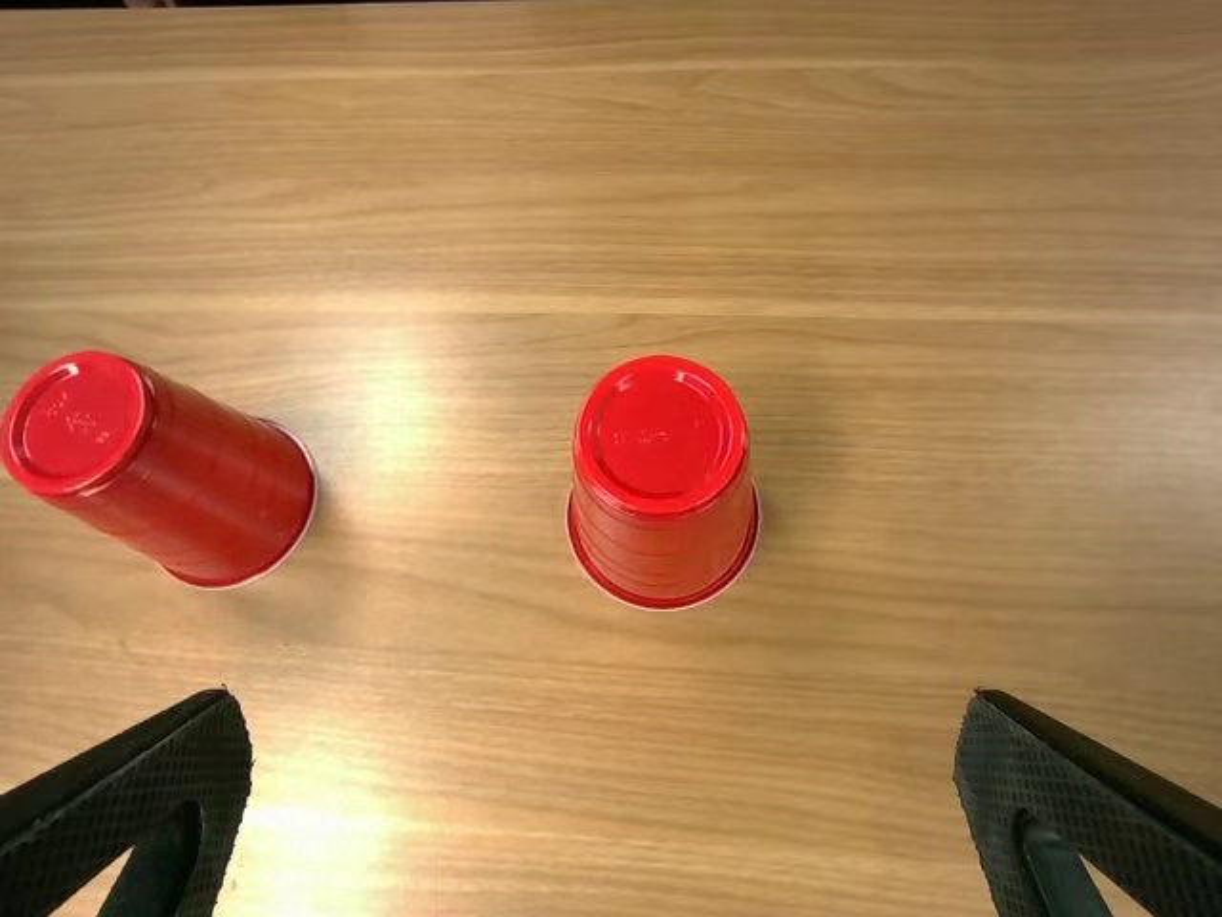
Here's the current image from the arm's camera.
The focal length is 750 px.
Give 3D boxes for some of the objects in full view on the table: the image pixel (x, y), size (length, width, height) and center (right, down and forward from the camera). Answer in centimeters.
1. red plastic cup: [663, 512]; [7.6, 7.5, 11.4]; [2.2, 2.2, 31.7] cm

